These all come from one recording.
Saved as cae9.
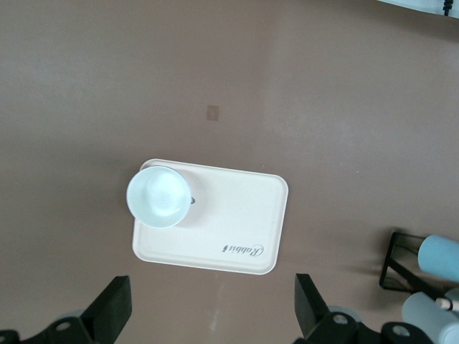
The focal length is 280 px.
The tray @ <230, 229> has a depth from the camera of 59.1 cm.
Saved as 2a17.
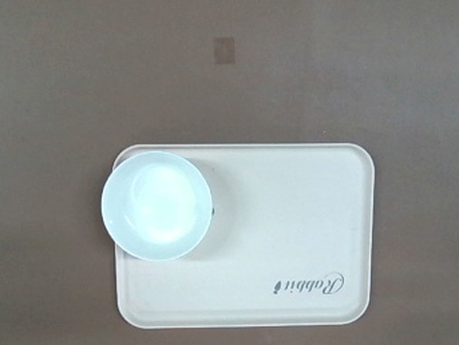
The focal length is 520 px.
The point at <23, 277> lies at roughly 60.3 cm from the camera.
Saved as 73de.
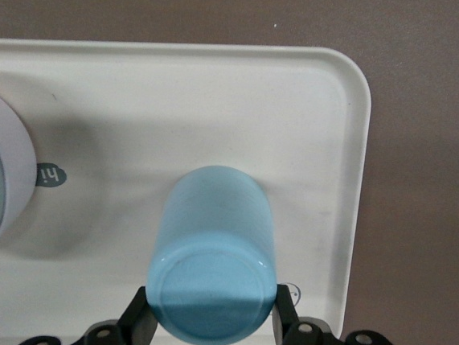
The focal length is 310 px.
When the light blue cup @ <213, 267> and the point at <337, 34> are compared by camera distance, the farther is the point at <337, 34>.
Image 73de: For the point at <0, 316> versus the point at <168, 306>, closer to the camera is the point at <168, 306>.
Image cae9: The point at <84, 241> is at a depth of 58.5 cm.
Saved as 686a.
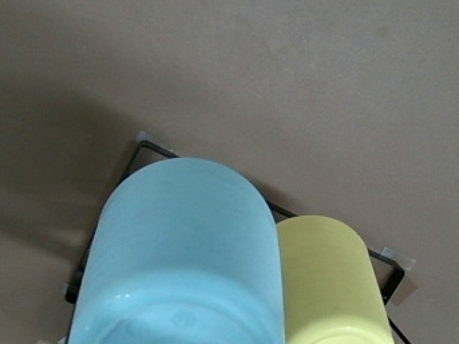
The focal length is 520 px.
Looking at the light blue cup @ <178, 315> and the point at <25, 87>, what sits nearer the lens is the light blue cup @ <178, 315>.
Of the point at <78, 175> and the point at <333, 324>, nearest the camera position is the point at <333, 324>.
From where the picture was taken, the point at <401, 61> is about 37.1 cm away.
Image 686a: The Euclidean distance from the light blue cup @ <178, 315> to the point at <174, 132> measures 24.6 cm.
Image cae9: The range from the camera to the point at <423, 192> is 59.6 cm.
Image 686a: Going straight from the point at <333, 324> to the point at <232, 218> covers 10.6 cm.
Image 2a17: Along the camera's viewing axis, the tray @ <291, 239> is 62.3 cm out.
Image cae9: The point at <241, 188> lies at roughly 58.0 cm from the camera.
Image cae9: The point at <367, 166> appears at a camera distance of 58.4 cm.
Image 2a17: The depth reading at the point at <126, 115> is 60.4 cm.
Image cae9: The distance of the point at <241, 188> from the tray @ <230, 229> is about 9.3 cm.
